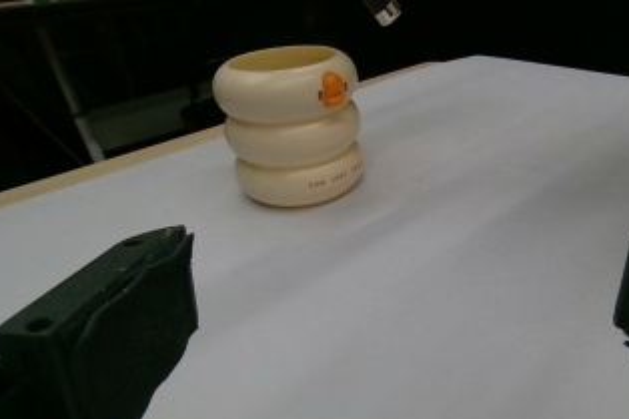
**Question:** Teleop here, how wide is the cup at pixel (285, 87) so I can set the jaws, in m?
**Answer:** 0.095 meters wide.

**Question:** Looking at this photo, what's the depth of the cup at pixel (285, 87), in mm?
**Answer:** Close to 277 millimeters.

